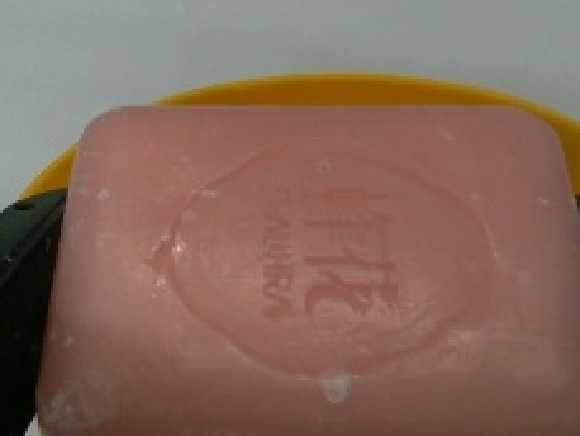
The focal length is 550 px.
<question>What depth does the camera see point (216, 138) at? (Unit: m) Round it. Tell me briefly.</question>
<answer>Point (216, 138) is at a depth of 0.08 m.</answer>
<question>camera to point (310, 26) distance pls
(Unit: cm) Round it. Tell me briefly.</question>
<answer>Point (310, 26) lies at roughly 18 cm from the camera.</answer>
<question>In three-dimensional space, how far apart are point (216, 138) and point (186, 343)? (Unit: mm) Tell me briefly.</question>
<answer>Point (216, 138) and point (186, 343) sit about 31 mm from each other.</answer>
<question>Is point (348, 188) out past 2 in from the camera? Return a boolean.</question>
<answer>True</answer>
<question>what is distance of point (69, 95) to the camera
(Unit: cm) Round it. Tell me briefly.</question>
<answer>Point (69, 95) lies at roughly 18 cm from the camera.</answer>
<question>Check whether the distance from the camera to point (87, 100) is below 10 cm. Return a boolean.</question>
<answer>False</answer>
